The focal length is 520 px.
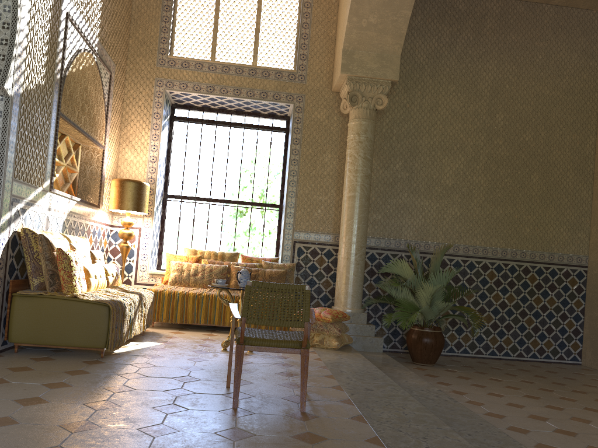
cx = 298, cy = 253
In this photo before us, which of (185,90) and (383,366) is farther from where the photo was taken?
(185,90)

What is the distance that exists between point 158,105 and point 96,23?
239 cm

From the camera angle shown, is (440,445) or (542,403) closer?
(440,445)

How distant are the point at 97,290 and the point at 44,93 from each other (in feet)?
9.28

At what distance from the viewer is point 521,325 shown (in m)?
11.9

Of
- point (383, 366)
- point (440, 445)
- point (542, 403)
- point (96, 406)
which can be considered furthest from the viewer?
point (383, 366)

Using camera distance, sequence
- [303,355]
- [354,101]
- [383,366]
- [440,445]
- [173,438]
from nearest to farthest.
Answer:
[173,438]
[440,445]
[303,355]
[383,366]
[354,101]

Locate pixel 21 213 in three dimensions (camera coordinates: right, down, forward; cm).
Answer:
(-360, -52, 673)

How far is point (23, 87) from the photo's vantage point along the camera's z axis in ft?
21.2

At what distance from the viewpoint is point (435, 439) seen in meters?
4.41

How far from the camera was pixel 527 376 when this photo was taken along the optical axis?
992cm

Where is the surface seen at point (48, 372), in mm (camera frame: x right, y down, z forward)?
(-2737, 1310, 5656)

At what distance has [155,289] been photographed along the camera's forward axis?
32.4ft

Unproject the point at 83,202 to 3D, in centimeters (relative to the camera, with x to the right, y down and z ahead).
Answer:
(-376, -88, 902)

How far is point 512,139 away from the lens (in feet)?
39.2

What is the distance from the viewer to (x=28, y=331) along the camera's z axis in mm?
6435

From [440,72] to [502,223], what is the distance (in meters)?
3.73

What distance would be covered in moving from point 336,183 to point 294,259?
1939mm

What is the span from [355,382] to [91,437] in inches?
136

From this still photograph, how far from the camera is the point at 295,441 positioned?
405 cm

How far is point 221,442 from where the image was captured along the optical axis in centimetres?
391

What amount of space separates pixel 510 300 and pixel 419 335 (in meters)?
3.10

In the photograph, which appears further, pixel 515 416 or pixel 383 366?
pixel 383 366
